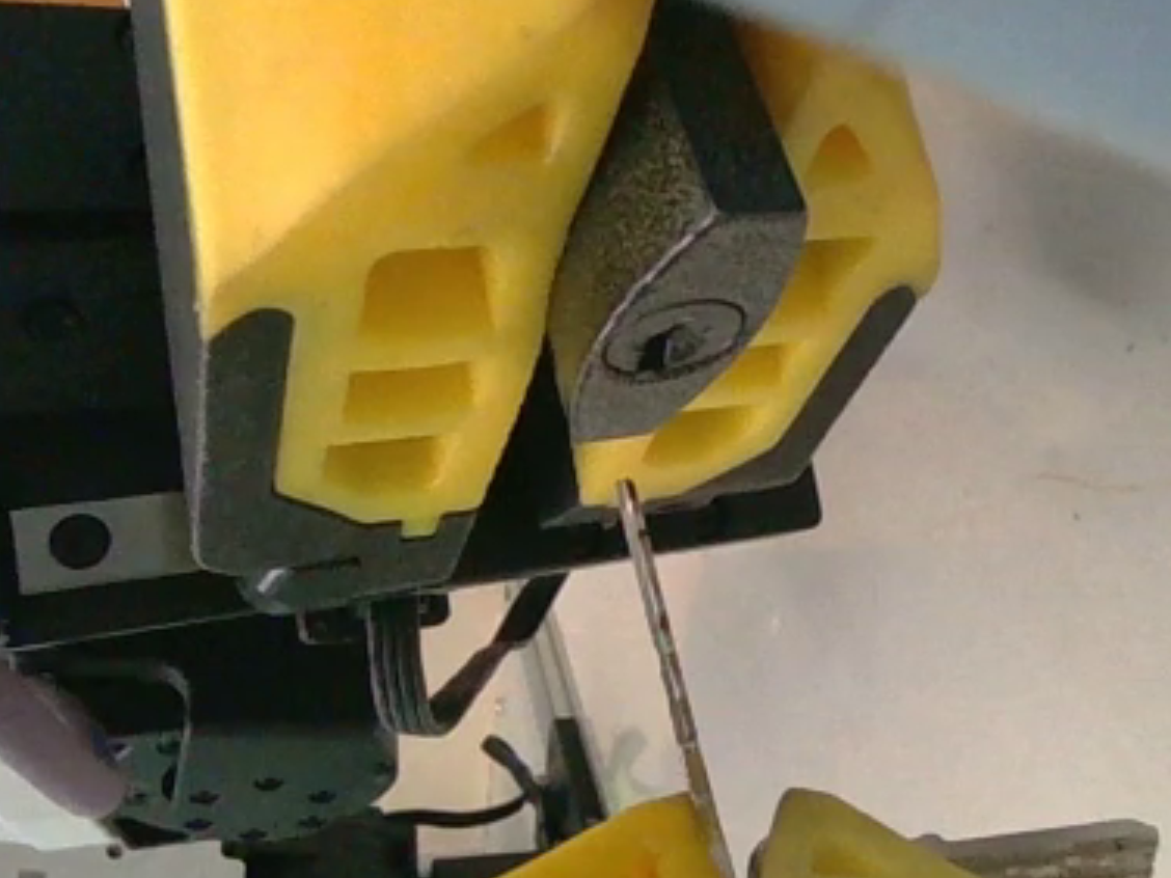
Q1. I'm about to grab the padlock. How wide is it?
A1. 1.5 cm

